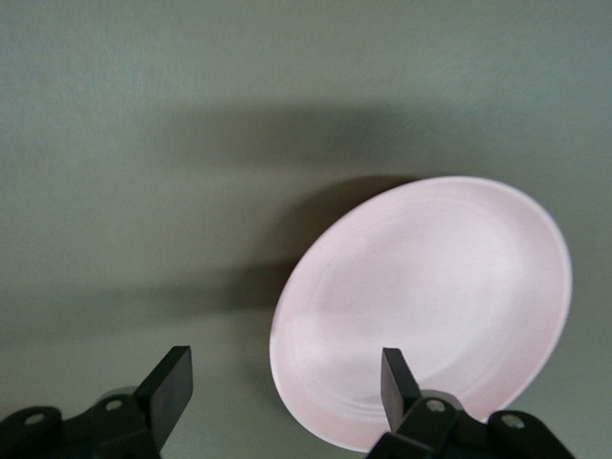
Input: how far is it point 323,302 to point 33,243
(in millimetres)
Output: I'd say 167 millimetres.
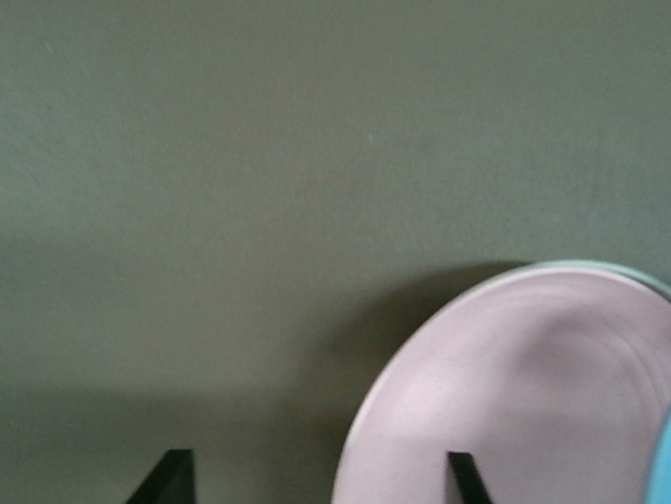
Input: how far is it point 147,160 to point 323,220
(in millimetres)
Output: I'd say 77 millimetres.
